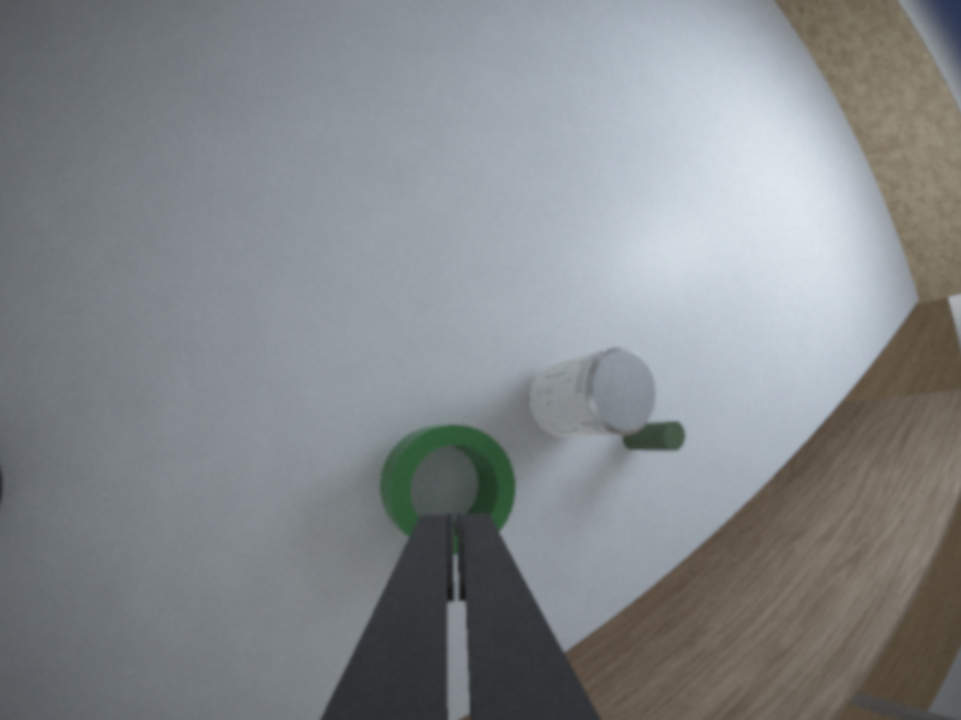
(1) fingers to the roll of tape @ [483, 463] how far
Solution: 321 mm
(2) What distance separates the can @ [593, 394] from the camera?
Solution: 393 mm
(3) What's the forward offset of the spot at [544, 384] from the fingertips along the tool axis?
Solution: 337 mm
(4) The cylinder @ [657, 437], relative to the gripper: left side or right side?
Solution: Right
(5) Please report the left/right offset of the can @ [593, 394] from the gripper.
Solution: Right: 111 mm
